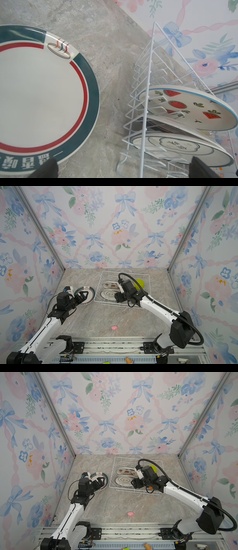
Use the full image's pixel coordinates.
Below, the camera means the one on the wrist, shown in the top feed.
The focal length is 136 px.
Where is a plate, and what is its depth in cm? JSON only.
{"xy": [25, 97], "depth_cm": 19.5}
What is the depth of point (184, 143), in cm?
23.1
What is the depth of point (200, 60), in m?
0.671
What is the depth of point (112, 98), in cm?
31.9
